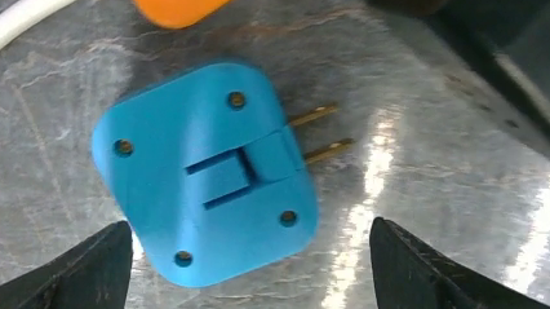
The span of the blue plug at (199, 159) from edge to edge is 2.2 inches.
The blue plug at (199, 159) is at a depth of 5.8 inches.
